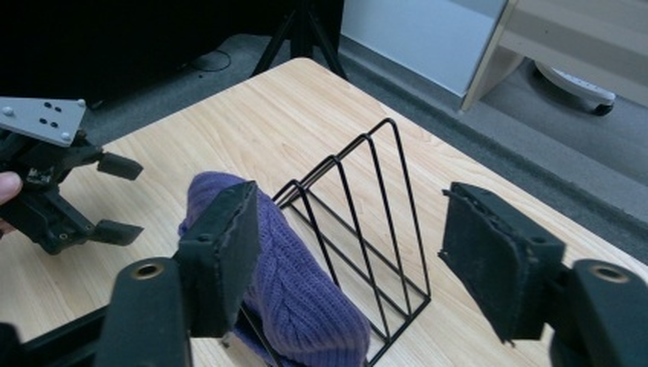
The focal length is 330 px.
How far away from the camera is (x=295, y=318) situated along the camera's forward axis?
7.23 inches

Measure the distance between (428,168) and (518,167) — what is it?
1.043 m

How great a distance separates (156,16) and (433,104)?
3.962 ft

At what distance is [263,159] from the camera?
451 mm

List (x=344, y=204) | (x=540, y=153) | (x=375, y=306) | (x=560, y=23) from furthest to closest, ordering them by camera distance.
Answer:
(x=540, y=153) > (x=560, y=23) > (x=344, y=204) > (x=375, y=306)

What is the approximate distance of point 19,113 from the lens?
0.814ft

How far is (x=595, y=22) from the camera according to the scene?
3.333 feet

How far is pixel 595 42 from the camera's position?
104.1 centimetres

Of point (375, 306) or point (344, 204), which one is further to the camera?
point (344, 204)

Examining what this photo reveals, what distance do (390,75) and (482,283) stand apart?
167.2cm

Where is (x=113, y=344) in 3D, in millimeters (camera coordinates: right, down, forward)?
(-30, 24, 48)

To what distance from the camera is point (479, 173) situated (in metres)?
0.453

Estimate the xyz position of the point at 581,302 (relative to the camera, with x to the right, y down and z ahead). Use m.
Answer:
(0.045, 0.021, 0.057)

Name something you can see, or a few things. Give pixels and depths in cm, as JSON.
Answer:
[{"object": "beanie", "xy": [298, 282], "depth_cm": 18.2}, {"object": "rack", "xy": [367, 199], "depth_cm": 41.5}]

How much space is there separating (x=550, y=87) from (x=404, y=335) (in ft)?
5.842

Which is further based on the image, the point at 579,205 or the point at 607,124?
the point at 607,124

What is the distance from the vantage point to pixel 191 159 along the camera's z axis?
44.8 cm

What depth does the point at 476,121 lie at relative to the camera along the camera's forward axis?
4.734ft
